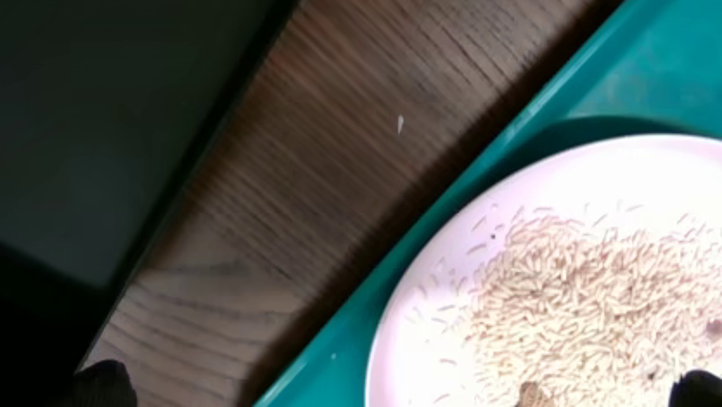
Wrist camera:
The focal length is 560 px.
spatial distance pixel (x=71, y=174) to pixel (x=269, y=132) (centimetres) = 6.7
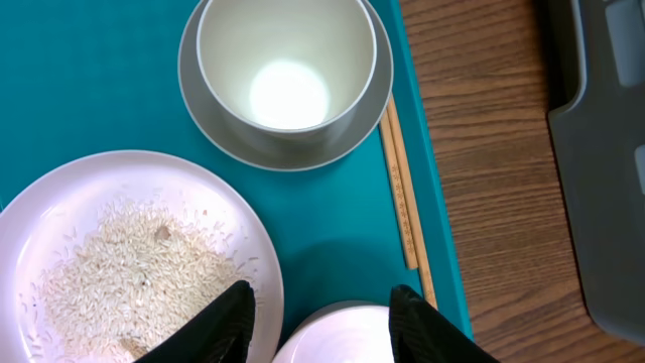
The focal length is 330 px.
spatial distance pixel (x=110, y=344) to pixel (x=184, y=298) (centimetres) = 5.6
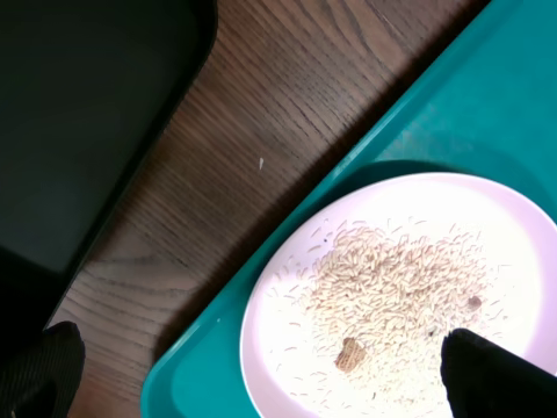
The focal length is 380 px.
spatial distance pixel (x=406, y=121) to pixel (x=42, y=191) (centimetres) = 18.4
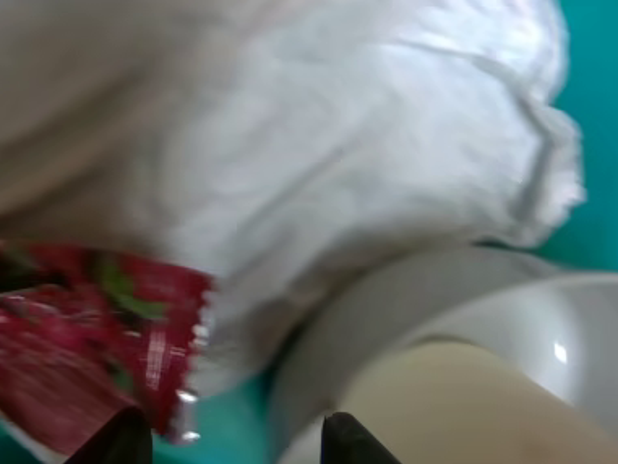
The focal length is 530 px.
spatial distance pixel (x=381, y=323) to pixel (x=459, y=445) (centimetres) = 2.8
